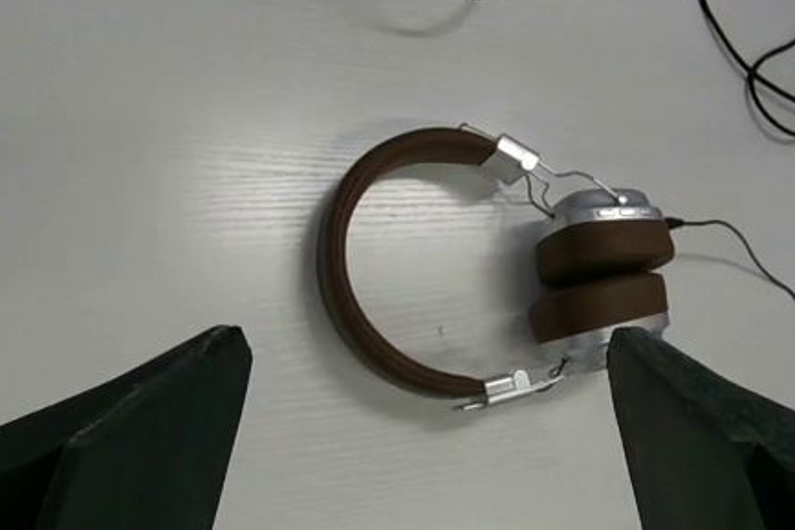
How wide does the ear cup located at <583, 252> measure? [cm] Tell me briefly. In reality, the ear cup located at <583, 252> is 3.2 centimeters wide.
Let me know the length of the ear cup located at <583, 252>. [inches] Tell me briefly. Lengthwise, the ear cup located at <583, 252> comes in at around 3.0 inches.
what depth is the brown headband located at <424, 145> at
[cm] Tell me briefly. In this image, the depth of the brown headband located at <424, 145> is roughly 40.0 centimeters.
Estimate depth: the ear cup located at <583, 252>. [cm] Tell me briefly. The camera is separated from the ear cup located at <583, 252> by 39.3 centimeters.
